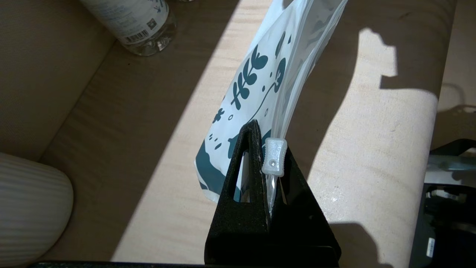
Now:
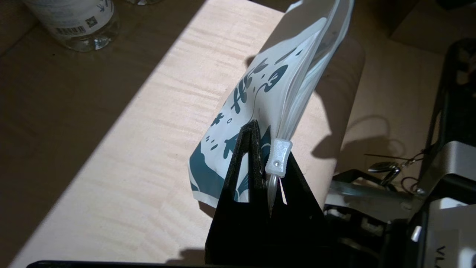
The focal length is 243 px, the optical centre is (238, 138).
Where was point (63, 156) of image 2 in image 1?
[146, 147]
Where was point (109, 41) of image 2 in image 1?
[169, 40]
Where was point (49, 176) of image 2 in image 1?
[138, 166]
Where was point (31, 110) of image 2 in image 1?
[118, 113]
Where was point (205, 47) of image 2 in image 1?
[258, 22]
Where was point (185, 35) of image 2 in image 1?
[235, 16]
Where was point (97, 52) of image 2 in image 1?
[161, 52]
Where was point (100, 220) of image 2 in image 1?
[183, 200]
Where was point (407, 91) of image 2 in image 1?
out of view
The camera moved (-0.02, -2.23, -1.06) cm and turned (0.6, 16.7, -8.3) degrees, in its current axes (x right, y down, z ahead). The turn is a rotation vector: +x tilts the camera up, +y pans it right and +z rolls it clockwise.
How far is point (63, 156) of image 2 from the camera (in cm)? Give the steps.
Match in image 1: (146, 147)
Lens distortion: small
Without the rotation = (146, 147) rotated by (-0.6, -16.7, 8.3) degrees = (52, 130)
Shift in y = 130 - 156 = -26 px
Pixels from centre = 130 - 138 = -8 px
Depth = (focal length * move down - pixels from centre * move ahead) / shift = (243 * (-2.23) - (-8) * (-1.06)) / (-26) = (-541.89 - 8.48) / (-26) = -550.37 / (-26) = 21.2 cm
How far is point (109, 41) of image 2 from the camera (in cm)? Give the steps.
Match in image 1: (169, 40)
Lens distortion: small
Without the rotation = (169, 40) rotated by (-0.6, -16.7, 8.3) degrees = (102, 15)
Shift in y = 15 - 41 = -26 px
Pixels from centre = 15 - 138 = -123 px
Depth = (focal length * move down - pixels from centre * move ahead) / shift = (243 * (-2.23) - (-123) * (-1.06)) / (-26) = (-541.89 - 130.38) / (-26) = -672.27 / (-26) = 25.9 cm
